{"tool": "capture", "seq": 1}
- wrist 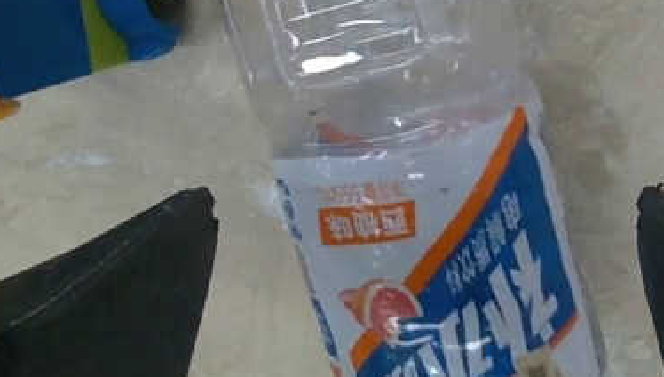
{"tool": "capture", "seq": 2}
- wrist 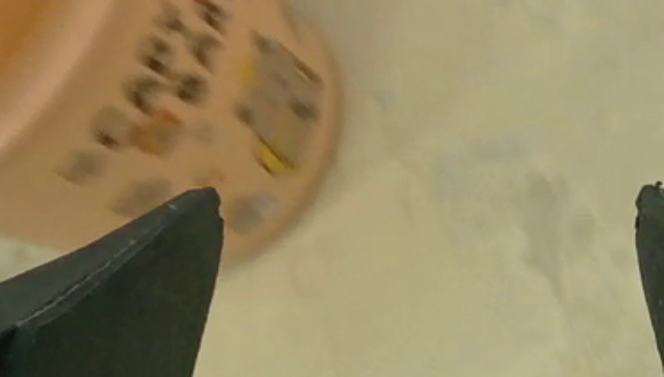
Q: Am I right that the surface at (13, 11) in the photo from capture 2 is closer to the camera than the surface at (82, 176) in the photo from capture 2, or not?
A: No.
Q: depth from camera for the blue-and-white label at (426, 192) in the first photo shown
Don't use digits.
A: One hundred fifty-eight millimetres.
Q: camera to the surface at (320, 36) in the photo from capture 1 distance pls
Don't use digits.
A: One hundred fifty-nine millimetres.
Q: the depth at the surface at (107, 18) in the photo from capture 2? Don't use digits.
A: Three hundred thirty millimetres.
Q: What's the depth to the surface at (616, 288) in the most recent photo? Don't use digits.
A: Four hundred seventeen millimetres.
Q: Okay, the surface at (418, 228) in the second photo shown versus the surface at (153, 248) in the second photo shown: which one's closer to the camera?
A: The surface at (153, 248) in the second photo shown.
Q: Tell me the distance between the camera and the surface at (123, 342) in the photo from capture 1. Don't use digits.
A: One hundred eleven millimetres.
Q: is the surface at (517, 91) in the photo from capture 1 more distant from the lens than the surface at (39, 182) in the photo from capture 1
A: No.
